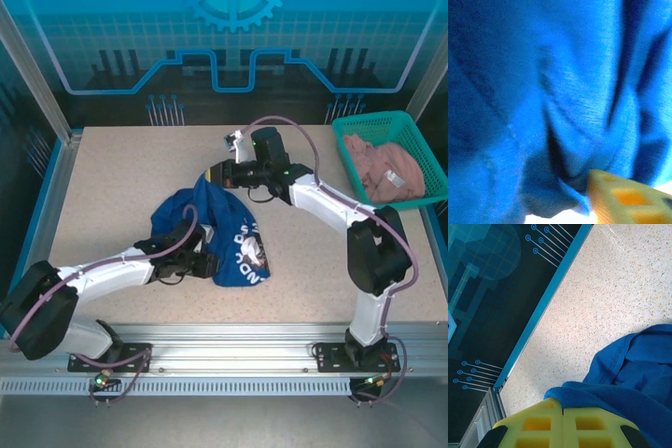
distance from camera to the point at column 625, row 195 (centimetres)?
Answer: 7.0 centimeters
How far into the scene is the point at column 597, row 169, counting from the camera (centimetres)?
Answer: 8.6 centimeters
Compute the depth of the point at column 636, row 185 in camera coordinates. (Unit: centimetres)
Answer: 7.2 centimeters
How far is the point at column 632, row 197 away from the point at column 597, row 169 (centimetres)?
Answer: 2.2 centimeters
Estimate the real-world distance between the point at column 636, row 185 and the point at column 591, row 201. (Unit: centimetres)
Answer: 1.9 centimeters
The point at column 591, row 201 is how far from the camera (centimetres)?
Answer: 7.2 centimeters
